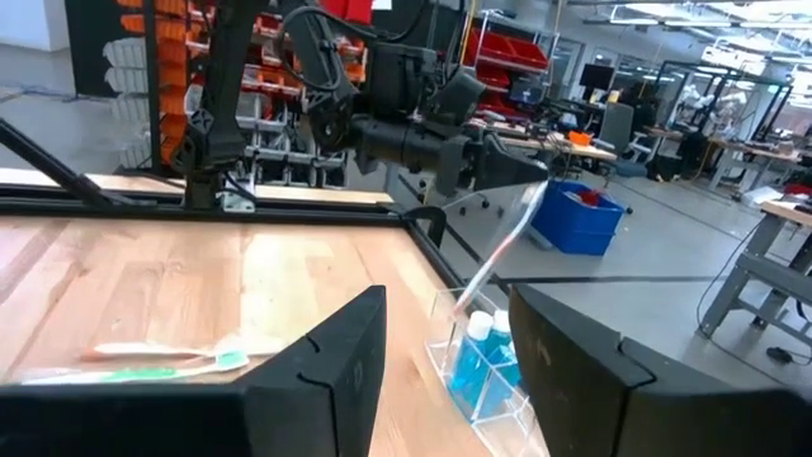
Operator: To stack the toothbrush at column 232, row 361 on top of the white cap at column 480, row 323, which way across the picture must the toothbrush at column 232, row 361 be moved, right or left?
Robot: Right.
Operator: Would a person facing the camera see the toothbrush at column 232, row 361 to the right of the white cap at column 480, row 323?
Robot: Yes.
